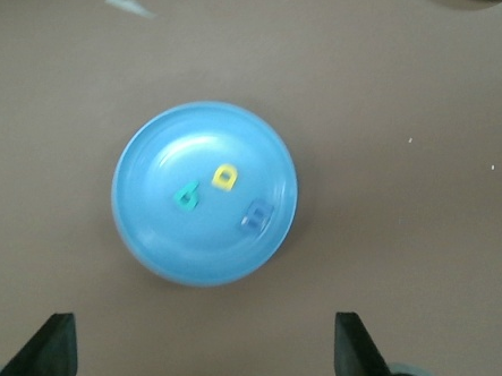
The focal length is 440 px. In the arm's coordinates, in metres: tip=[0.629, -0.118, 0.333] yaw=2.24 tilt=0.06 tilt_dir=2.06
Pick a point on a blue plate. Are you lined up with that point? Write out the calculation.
Blue plate: pixel (204, 191)
Where the gripper would land: (209, 184)
Gap right in the picture ≈ -0.005 m
Gap up in the picture ≈ -0.008 m
Picture right, in the arm's axes = (cos(yaw), sin(yaw)) = (cos(2.24), sin(2.24)) = (-0.620, 0.784)
Picture up, in the arm's axes = (-sin(yaw), cos(yaw)) = (-0.784, -0.620)
Move = gap right × picture right + gap up × picture up = -0.005 × (-0.620, 0.784) + (-0.008) × (-0.784, -0.620) = (0.009, 0.001) m
Goal = tip + move = (0.629, -0.118) + (0.009, 0.001) = (0.638, -0.117) m
Distance to move = √(0.009² + 0.001²) = 0.009 m
Lined up (within 0.02 m)? 0.009 < 0.02, so yes
